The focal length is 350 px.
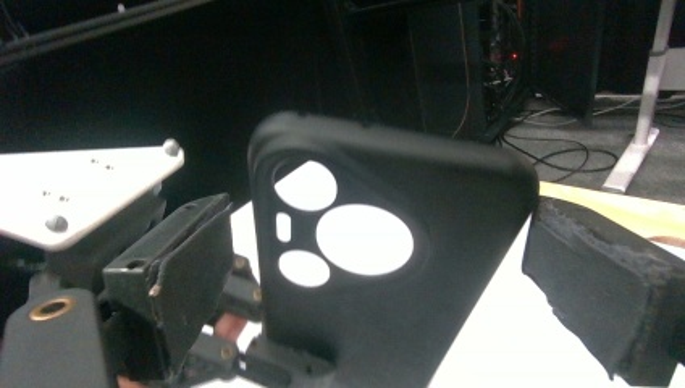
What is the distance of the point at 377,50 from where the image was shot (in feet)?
4.873

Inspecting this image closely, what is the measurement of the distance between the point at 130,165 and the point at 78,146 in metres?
0.987

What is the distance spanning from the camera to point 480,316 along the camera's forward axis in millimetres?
328

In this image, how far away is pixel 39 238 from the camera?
0.124m

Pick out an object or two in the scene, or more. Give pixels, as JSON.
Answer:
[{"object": "black phone case", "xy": [388, 267]}]

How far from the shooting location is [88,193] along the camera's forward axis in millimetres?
138

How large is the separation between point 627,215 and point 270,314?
45.0cm

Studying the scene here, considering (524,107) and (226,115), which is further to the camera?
(524,107)

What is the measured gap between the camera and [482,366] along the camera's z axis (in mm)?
290

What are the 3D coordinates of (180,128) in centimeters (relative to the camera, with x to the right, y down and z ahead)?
(-51.4, -20.5, 111.3)

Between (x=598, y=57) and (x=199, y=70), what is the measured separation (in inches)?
58.42

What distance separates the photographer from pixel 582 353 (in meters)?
0.278

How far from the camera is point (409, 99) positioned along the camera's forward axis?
5.061ft

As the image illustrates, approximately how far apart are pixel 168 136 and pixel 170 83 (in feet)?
0.530

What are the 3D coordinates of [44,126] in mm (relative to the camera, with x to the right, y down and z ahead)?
(-739, -164, 866)

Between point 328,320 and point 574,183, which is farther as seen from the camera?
point 574,183

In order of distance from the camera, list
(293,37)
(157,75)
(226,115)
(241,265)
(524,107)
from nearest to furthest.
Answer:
(241,265) < (157,75) < (226,115) < (293,37) < (524,107)

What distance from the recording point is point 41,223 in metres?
0.126
